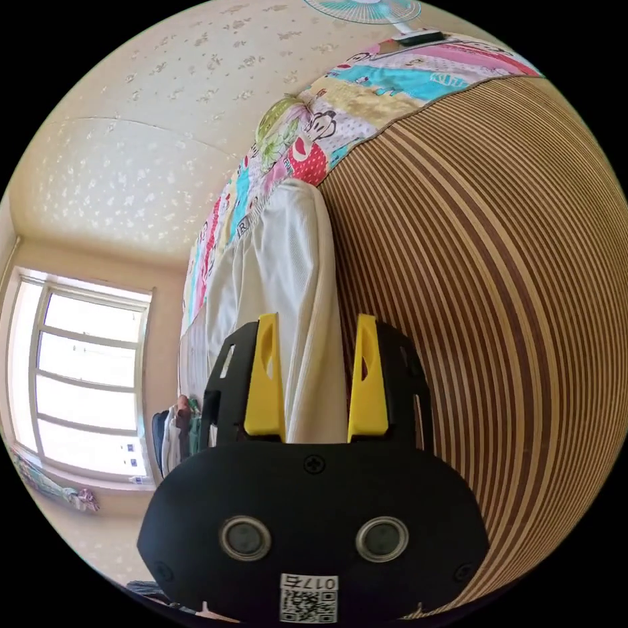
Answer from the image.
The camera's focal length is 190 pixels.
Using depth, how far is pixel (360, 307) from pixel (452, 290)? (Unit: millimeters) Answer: Around 83 millimetres.
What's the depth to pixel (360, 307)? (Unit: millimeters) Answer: I'd say 174 millimetres.
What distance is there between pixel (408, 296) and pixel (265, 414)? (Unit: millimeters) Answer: approx 135 millimetres
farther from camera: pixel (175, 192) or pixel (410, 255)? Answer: My answer is pixel (175, 192).
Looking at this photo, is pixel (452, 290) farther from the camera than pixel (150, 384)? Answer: no
